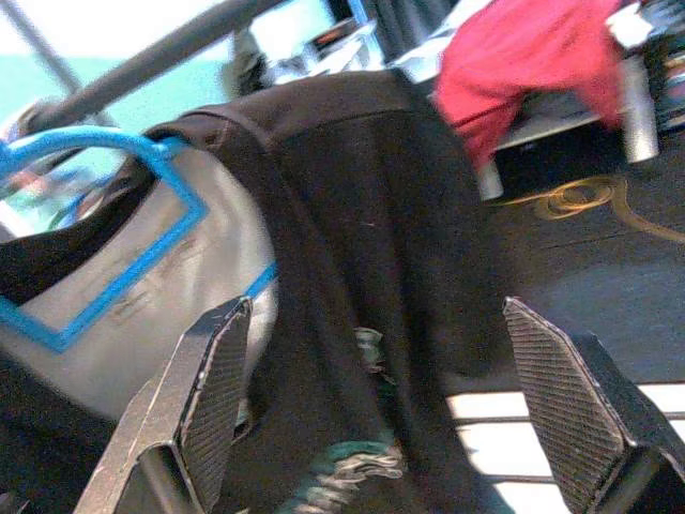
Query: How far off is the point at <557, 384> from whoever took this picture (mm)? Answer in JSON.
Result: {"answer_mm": 86}
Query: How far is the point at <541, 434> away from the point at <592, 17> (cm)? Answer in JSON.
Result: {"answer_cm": 114.2}
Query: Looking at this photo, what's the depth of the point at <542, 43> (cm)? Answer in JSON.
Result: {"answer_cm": 99.8}
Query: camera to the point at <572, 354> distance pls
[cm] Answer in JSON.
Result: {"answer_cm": 8.3}
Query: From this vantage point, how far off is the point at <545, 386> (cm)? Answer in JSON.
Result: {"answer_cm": 9.1}
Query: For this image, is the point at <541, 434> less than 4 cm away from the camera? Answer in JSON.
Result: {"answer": false}
